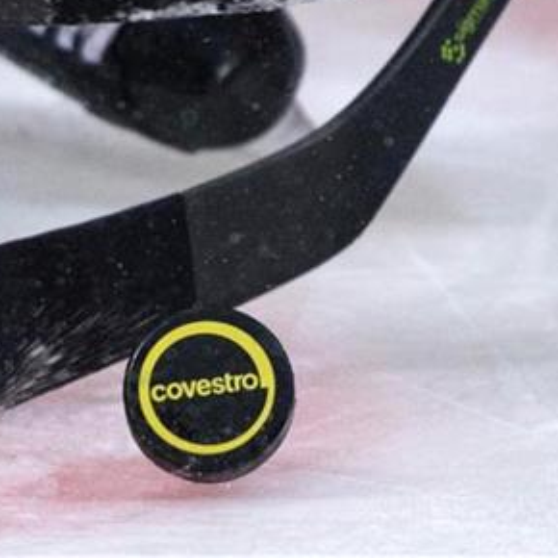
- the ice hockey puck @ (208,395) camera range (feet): 4.9
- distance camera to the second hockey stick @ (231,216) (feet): 5.3
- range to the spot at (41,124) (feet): 7.0
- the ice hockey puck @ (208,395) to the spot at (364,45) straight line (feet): 2.4
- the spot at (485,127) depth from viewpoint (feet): 6.9
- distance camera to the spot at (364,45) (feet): 7.2
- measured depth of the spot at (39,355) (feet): 5.1
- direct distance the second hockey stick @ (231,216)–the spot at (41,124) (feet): 1.8
